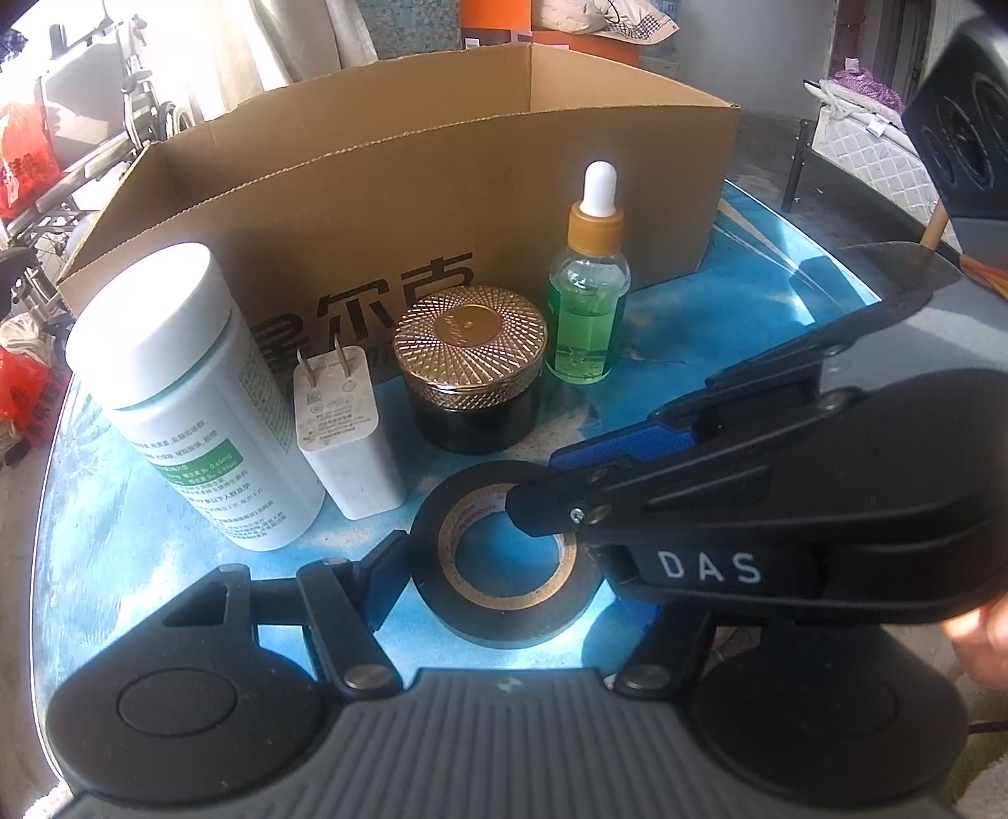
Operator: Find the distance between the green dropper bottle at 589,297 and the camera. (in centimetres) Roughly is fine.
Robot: 18
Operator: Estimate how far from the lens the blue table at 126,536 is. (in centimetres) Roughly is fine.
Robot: 17
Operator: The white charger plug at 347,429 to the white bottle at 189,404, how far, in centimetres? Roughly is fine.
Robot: 5
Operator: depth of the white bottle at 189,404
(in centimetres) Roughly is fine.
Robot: 11
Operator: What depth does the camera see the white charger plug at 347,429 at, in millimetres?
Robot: 147
